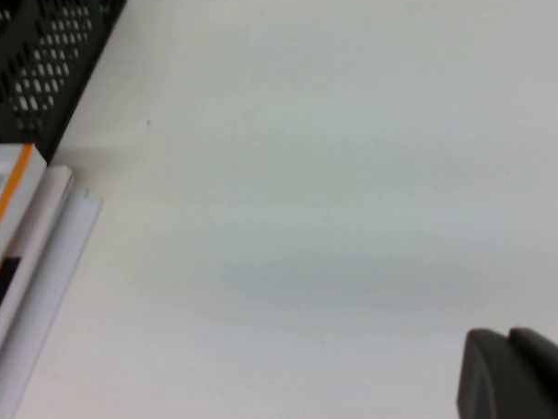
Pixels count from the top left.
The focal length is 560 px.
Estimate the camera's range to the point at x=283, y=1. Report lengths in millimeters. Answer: 557 millimeters
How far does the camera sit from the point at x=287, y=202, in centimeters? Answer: 40.9 centimeters
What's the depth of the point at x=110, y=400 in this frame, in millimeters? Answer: 333 millimeters
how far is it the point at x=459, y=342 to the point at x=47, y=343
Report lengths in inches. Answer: 10.1 inches
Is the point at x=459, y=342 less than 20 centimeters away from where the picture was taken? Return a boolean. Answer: false
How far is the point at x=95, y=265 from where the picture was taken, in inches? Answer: 15.4 inches
